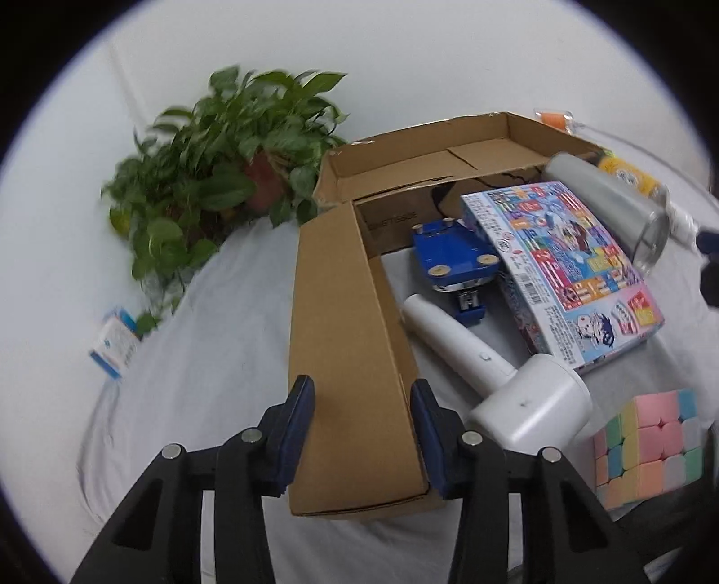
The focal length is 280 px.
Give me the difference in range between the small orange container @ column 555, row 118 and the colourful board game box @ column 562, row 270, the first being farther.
approx. 27.3 centimetres

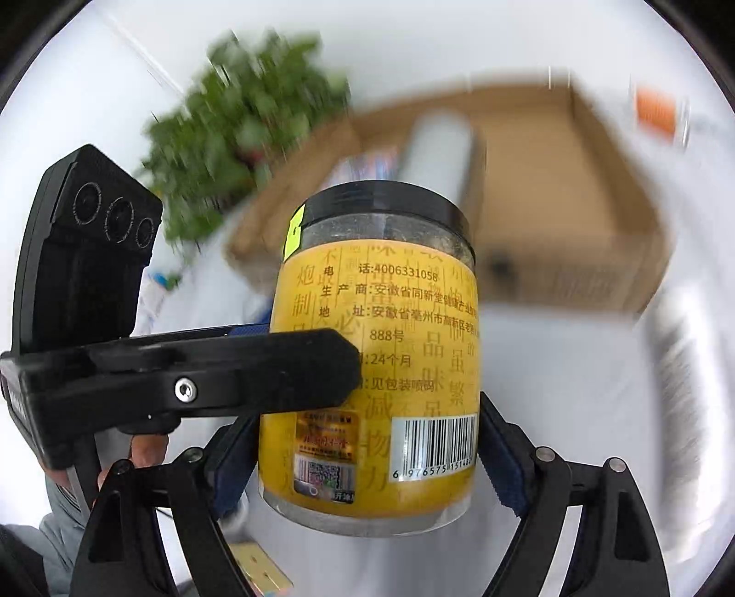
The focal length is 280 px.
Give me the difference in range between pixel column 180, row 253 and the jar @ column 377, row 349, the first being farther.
approx. 58.9 centimetres

